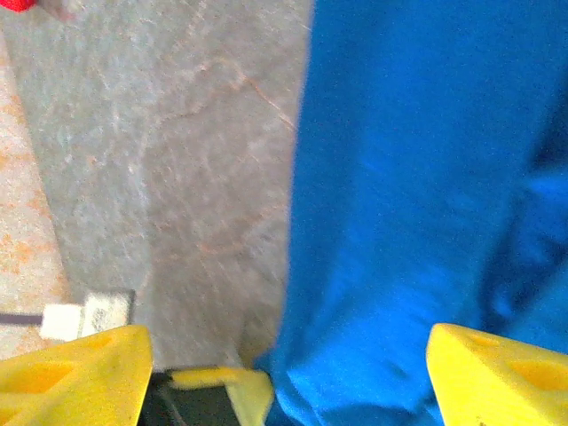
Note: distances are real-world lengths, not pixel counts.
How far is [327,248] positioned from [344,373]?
6.4 centimetres

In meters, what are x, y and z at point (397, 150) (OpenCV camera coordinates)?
(0.046, -0.025, 0.147)

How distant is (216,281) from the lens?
0.837 ft

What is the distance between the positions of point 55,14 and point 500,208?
1.343 ft

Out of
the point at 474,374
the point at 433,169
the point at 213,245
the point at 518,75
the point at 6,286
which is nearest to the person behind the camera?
the point at 474,374

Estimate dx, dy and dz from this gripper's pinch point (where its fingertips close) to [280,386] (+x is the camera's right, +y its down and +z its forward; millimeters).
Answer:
(-4, 70, 113)

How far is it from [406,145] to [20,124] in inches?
23.63

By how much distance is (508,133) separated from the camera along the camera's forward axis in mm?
120

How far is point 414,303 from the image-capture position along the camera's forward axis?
0.504 feet

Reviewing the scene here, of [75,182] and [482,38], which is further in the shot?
[75,182]

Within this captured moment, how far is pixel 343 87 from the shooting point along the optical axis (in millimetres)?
152

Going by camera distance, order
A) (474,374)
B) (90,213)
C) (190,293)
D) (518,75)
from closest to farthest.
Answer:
(474,374) < (518,75) < (190,293) < (90,213)

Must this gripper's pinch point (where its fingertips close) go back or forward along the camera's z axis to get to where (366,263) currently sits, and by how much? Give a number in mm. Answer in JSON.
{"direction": "forward", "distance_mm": 72}

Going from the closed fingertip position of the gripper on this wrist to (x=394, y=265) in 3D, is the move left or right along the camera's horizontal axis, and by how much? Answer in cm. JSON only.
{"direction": "right", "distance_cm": 4.8}

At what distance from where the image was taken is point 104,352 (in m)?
0.074

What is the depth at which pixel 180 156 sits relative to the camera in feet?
0.822

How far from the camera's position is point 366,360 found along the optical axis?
16.9 centimetres

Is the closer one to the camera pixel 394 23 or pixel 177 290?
pixel 394 23

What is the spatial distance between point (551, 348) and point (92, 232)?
16.06 inches

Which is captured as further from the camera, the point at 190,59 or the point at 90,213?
the point at 90,213

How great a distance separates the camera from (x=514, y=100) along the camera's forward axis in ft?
0.384

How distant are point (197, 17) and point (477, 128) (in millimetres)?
174

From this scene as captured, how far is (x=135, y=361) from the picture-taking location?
85 millimetres

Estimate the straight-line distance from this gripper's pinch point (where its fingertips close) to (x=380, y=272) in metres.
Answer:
0.081

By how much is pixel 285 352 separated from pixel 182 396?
0.060m

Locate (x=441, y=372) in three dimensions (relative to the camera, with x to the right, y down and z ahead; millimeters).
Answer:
(39, 41, 86)

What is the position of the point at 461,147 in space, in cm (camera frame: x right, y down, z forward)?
(6.6, -2.4, 13.1)
